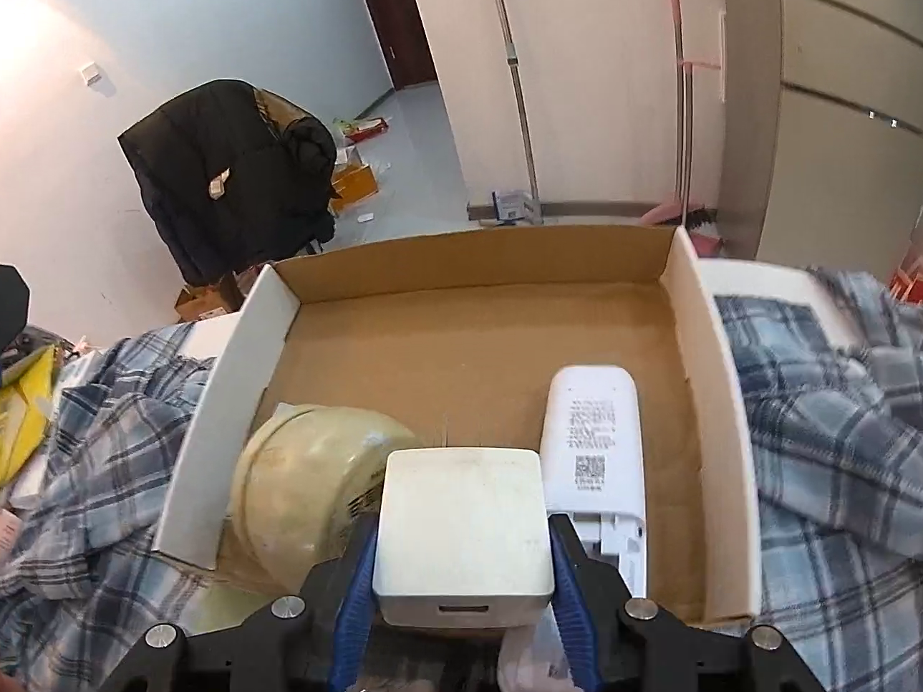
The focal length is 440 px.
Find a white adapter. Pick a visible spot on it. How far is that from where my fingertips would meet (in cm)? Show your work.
Where the fingertips would meet: at (462, 532), depth ~ 12.9 cm
White adapter: at (462, 532), depth ~ 10.8 cm
Ahead = object depth - fingertip depth = 10.8 - 12.9 = -2.1 cm
Right of the fingertips ~ 0.0 cm
Down from the fingertips ~ -0.6 cm
Total distance = sqrt(ahead**2 + right**2 + down**2) = sqrt((-2.1)**2 + 0.0**2 + (-0.6)**2) = 2.2 cm
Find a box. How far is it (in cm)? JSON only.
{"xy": [450, 334], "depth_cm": 23.3}
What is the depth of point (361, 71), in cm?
273.8
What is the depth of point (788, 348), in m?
0.179
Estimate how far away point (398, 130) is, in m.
2.519
